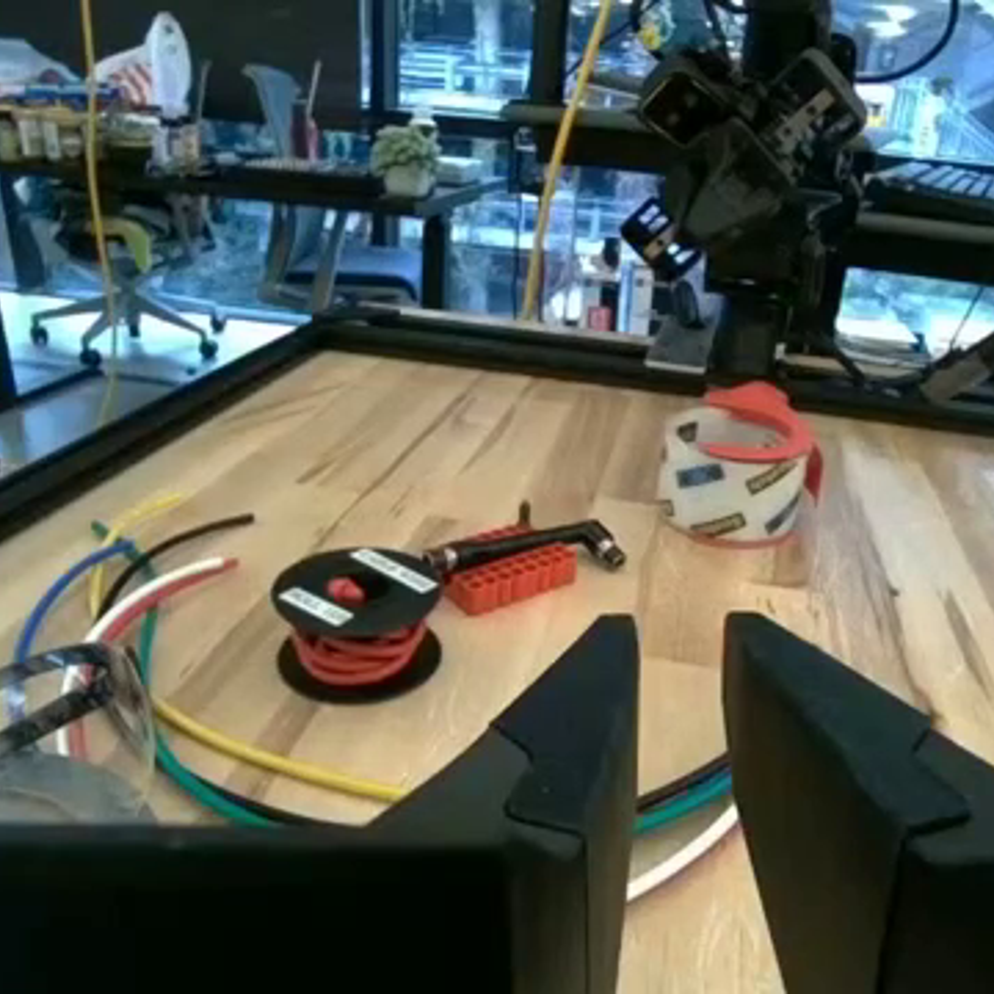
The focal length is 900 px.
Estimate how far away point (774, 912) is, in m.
0.085
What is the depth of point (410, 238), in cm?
285.1
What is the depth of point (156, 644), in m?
0.373
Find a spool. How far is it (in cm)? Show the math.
Location: (352, 595)
Opposite edges: (356, 550), (356, 702)
Size in pixels = 702 - 550 = 152 px
Real size: about 6.5 cm
Depth = focal length * real size / size in pixels = 900 * 6.5 / 152 = 38.5 cm
